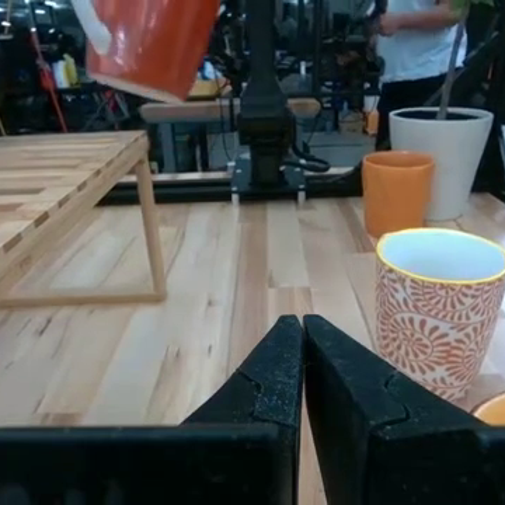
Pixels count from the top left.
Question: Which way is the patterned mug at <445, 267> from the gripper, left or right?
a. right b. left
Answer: a.

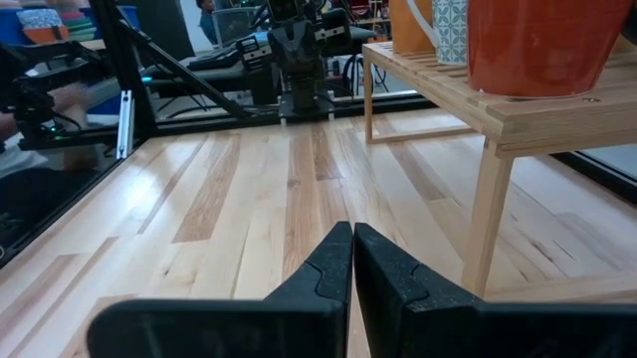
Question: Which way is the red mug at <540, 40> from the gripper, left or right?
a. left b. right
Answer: b.

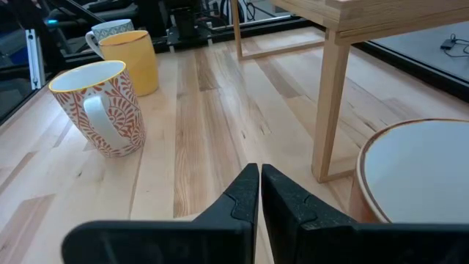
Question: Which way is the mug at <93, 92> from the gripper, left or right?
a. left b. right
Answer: a.

